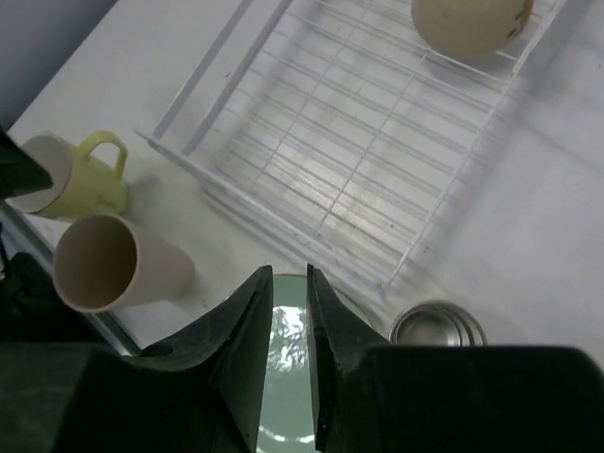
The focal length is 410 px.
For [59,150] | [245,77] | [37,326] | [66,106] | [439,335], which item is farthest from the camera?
[66,106]

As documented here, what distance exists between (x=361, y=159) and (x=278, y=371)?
242 mm

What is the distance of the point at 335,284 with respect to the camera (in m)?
0.43

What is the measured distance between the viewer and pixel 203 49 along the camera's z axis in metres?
0.53

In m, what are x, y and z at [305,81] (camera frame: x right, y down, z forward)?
(0.004, -0.174, 0.486)

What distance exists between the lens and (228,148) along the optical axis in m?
0.49

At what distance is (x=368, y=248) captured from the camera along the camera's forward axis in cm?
43.2

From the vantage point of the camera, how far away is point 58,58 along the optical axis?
1.932ft

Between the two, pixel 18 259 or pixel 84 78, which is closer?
pixel 18 259

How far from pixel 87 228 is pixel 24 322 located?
125 millimetres

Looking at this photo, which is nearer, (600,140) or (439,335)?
(439,335)

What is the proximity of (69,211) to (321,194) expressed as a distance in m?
0.27

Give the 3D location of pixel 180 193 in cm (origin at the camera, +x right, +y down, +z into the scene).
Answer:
(-14.7, -3.9, 49.2)

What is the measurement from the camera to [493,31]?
0.38 meters

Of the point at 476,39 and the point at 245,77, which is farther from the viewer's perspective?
the point at 245,77

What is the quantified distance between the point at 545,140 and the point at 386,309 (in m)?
0.24

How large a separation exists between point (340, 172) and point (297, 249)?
0.10 metres

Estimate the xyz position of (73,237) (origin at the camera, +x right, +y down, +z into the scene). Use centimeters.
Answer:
(-20.8, 1.0, 36.9)

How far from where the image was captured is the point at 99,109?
1.780 ft

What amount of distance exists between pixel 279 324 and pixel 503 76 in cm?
36.0

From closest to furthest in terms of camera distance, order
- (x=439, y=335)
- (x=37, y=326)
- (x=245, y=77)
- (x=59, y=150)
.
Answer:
(x=439, y=335) < (x=59, y=150) < (x=37, y=326) < (x=245, y=77)

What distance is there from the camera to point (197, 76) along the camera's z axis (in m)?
0.40

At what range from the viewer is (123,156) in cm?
45.4
